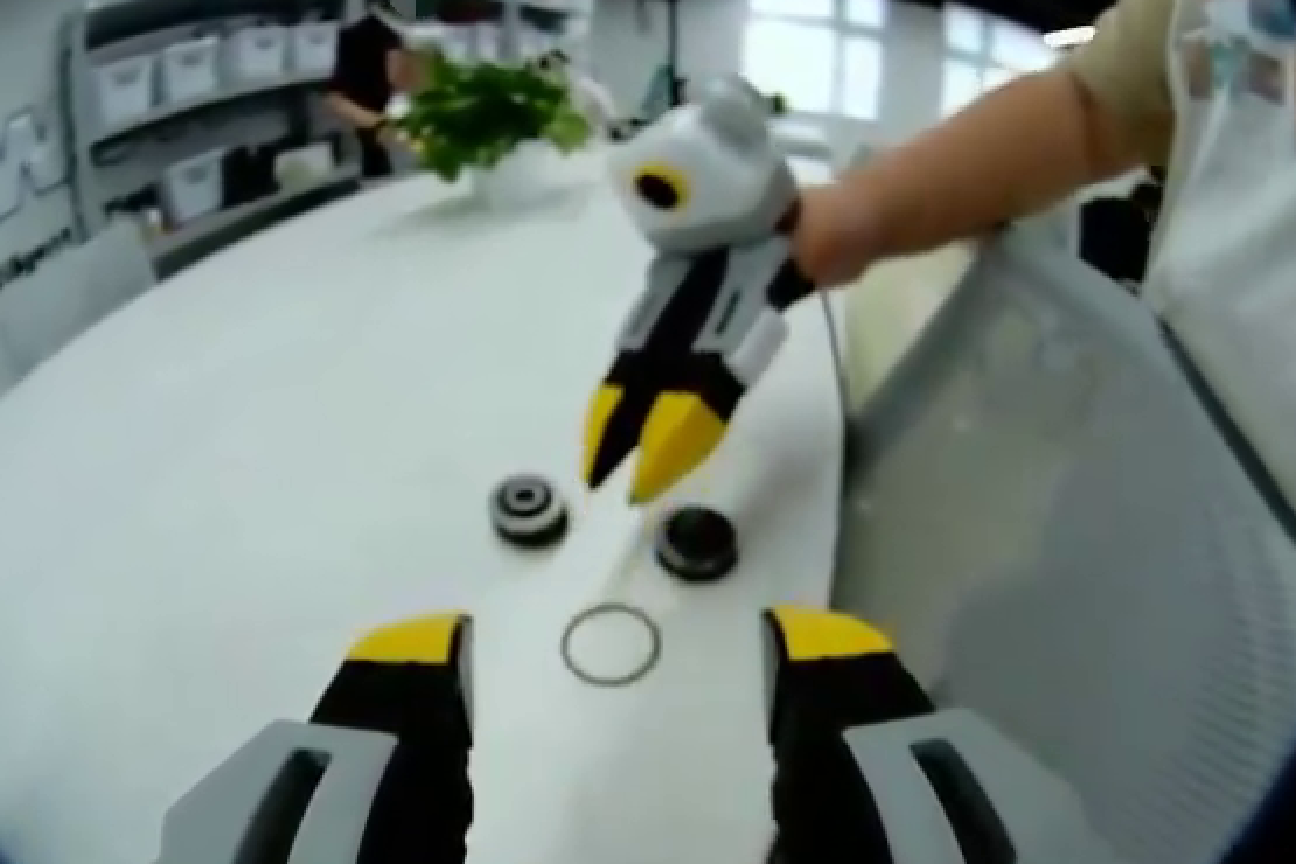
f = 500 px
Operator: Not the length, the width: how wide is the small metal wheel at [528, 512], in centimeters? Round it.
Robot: 4 centimeters.
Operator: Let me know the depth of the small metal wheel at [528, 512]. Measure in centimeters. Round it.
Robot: 25 centimeters.
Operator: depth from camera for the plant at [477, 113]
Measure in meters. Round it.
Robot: 0.72 meters.
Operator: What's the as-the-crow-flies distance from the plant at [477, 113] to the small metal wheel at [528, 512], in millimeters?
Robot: 718 millimeters.
